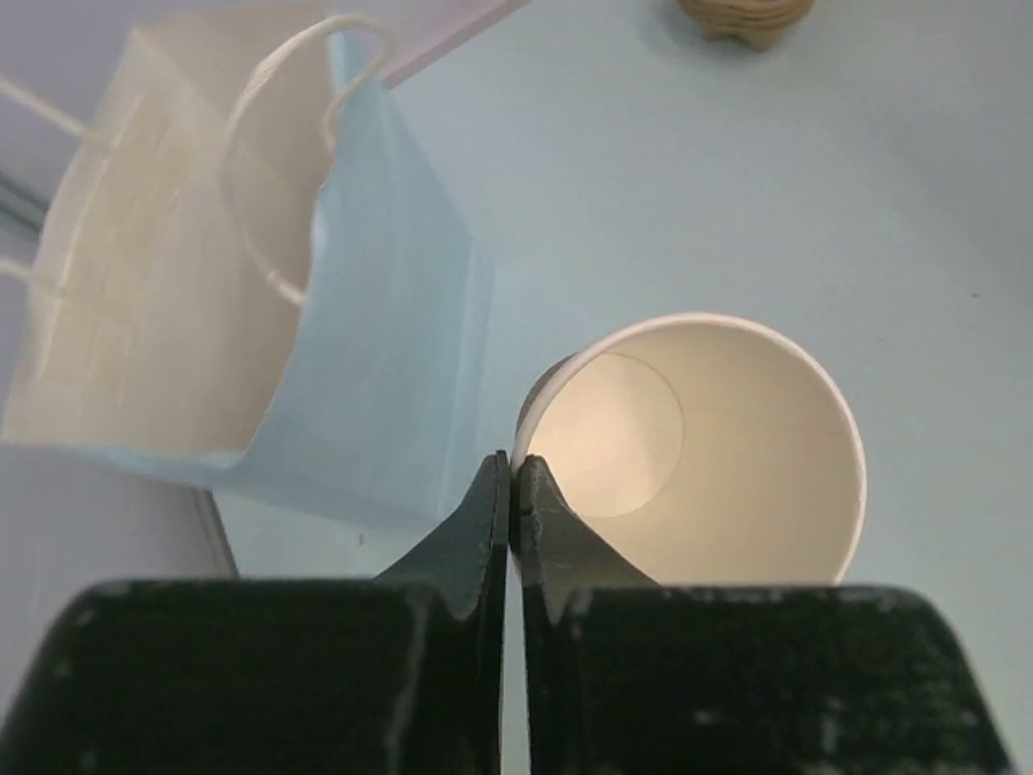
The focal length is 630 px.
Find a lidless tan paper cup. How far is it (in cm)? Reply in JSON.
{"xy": [701, 443], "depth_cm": 20.9}
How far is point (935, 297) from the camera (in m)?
0.44
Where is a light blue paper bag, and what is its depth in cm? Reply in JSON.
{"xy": [360, 436], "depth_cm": 29.5}
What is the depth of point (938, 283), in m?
0.44
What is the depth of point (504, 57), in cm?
58.6
